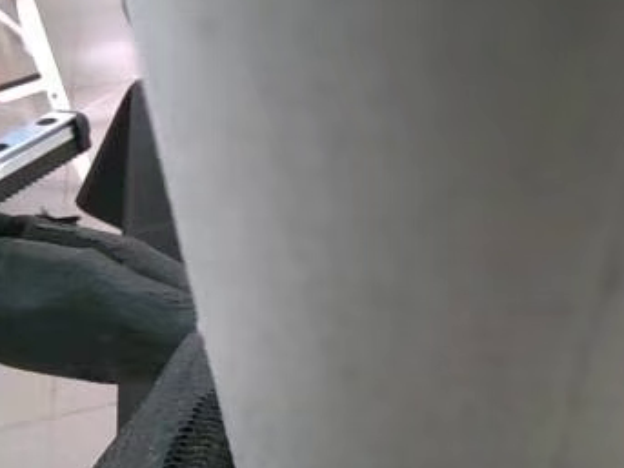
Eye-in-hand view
Is the leg at (499, 173) out past 6 cm from the camera?
No.

From this vantage point, how far off is point (104, 345)? Tell me briefly.
Roughly 14.4 cm.

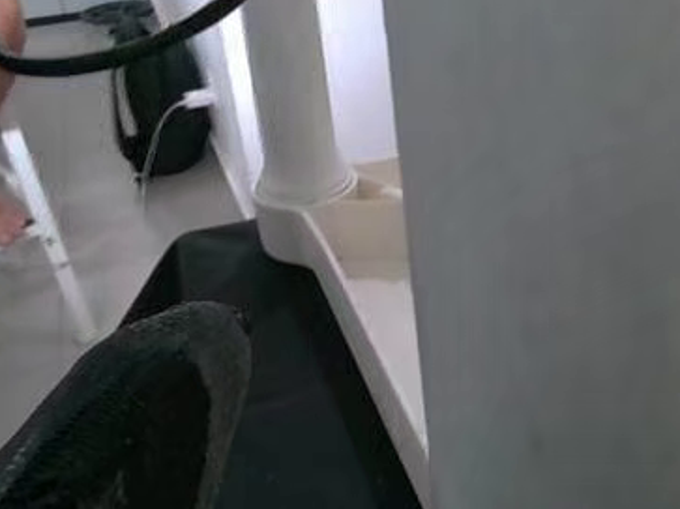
Is point (280, 229) out past 93 cm from the camera?
No.

From this vantage point, how far off is point (338, 487)? Tell me briefly.
Roughly 27.8 cm.

